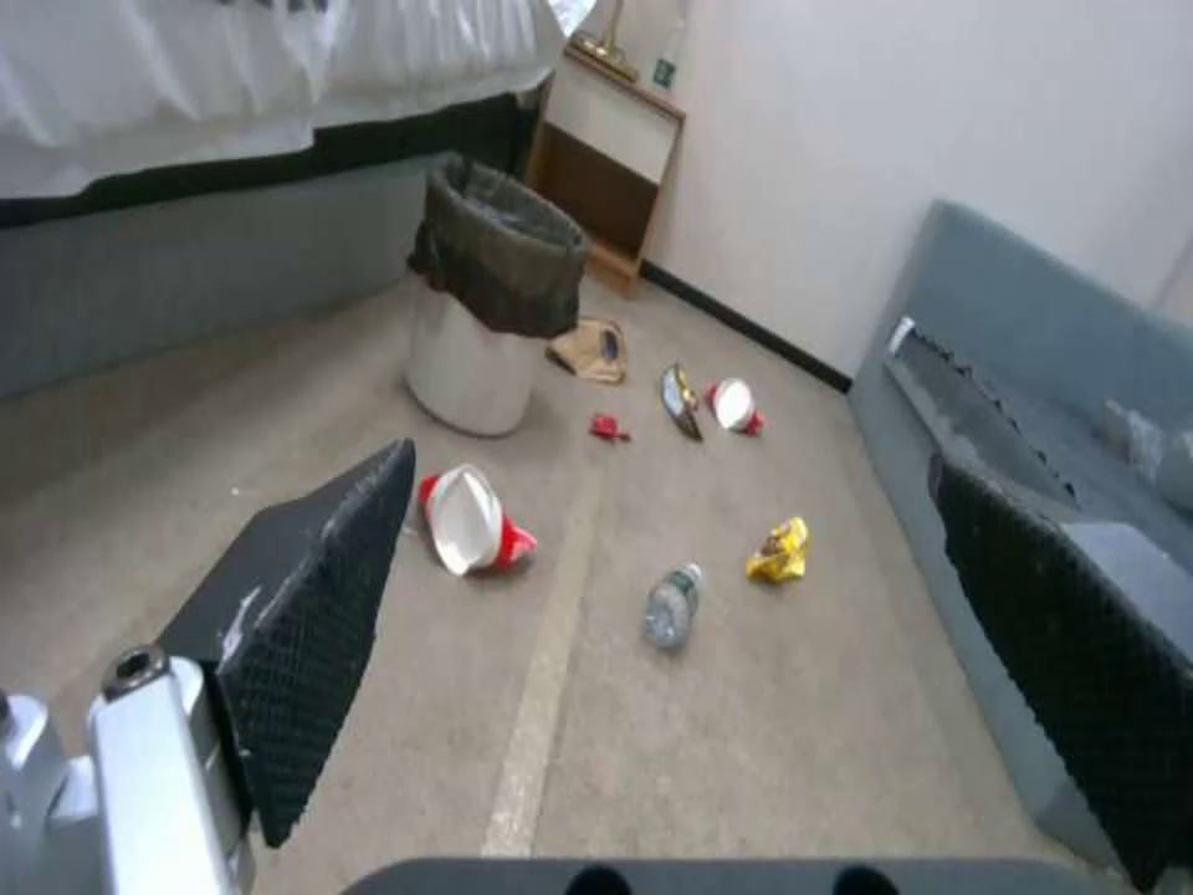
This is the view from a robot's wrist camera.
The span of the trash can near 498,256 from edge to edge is 9.0in.
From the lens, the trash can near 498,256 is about 32.7in away.
